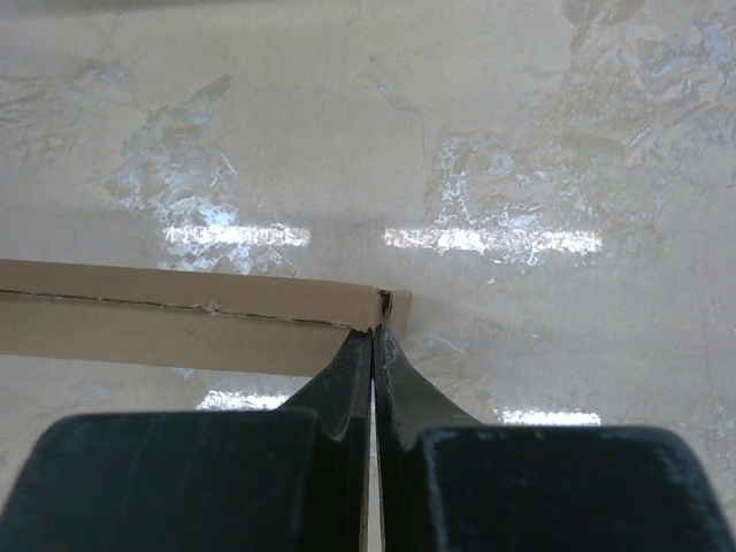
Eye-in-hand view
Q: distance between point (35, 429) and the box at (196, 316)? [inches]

10.1 inches.

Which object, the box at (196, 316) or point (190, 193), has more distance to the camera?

Point (190, 193).

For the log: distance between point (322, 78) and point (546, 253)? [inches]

7.2 inches.

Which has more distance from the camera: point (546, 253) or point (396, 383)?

Point (546, 253).

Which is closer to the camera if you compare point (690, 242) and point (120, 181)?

Point (690, 242).

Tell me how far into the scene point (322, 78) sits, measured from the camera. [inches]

11.7 inches.

